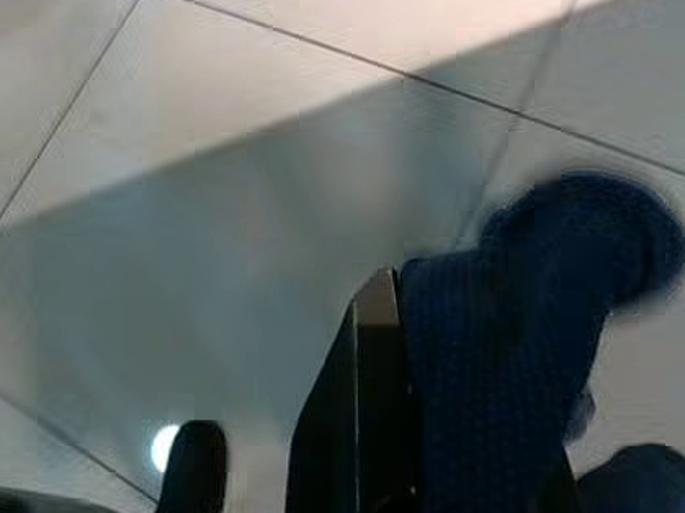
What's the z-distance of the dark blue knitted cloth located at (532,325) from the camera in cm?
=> 7.2 cm
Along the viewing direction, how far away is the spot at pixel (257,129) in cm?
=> 77.9 cm
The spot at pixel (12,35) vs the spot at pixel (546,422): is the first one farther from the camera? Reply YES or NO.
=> YES
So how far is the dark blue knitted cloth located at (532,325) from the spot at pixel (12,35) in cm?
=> 104.1 cm
